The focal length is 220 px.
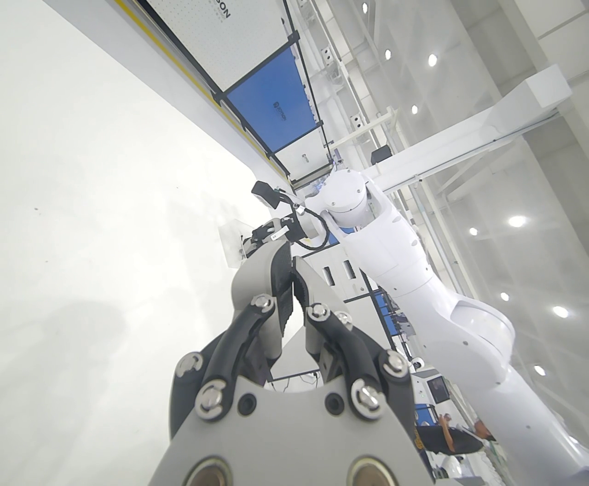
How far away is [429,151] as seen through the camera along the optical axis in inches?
104.09

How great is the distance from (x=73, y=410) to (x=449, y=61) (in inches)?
182.61

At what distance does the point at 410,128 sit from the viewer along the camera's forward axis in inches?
161.34

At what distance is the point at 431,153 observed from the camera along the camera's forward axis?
2.637 metres

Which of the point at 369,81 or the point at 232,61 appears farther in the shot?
the point at 369,81

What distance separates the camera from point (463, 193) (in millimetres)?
3682

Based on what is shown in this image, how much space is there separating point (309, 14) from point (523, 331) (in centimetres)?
731.6

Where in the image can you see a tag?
(274, 236)

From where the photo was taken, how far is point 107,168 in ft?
0.859

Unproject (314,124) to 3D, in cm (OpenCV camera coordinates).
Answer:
(30.6, -165.6, 262.0)

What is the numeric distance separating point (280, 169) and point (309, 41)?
129.20 inches

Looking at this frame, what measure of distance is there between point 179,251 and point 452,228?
5279mm

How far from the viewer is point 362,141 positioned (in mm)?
4508

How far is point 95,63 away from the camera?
29.1 cm

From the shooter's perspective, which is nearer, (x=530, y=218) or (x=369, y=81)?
(x=530, y=218)

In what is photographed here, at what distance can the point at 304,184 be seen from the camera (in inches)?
148.85

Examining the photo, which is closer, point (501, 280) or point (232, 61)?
point (232, 61)

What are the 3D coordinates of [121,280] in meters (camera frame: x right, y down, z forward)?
(-0.188, 0.027, 0.232)
